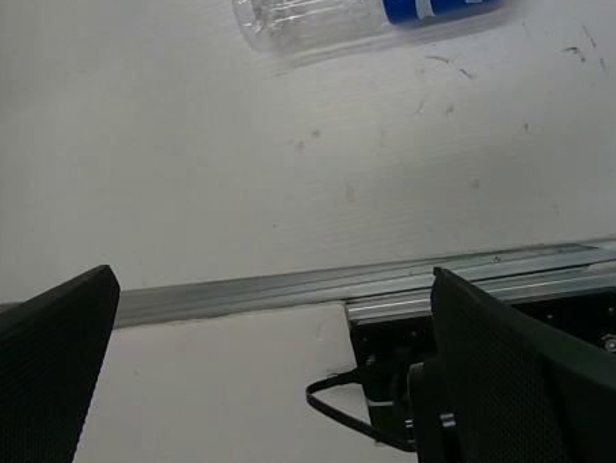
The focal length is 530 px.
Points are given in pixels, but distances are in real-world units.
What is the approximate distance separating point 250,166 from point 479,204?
17.7 cm

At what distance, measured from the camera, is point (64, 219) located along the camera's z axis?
486 millimetres

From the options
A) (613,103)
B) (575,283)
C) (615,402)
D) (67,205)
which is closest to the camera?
(615,402)

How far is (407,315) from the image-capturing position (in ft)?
1.378

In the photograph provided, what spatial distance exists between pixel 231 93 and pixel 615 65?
0.875 ft

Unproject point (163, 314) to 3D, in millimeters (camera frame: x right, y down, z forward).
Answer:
(-132, 76, 485)

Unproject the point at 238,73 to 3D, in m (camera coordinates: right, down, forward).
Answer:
(-0.054, -0.122, 0.406)

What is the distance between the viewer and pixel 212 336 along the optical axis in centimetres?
47.2

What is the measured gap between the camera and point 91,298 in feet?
0.433

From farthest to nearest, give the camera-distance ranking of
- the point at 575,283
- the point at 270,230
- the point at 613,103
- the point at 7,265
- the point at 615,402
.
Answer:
the point at 7,265 > the point at 270,230 > the point at 575,283 > the point at 613,103 > the point at 615,402

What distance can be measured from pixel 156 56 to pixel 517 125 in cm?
27.9

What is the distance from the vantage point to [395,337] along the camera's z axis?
1.399ft

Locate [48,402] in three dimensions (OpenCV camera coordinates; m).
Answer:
(-0.054, 0.035, 0.109)

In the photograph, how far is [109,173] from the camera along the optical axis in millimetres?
460

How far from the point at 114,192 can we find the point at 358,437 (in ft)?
0.987

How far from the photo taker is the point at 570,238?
374 millimetres

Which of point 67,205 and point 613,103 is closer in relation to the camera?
point 613,103

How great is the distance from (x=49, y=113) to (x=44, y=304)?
1.344 ft

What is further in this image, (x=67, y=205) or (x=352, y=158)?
(x=67, y=205)

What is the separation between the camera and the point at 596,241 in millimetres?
371

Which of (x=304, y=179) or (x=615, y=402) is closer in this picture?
(x=615, y=402)

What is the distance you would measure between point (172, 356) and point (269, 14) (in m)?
0.309

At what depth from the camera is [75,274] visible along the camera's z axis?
19.63 inches
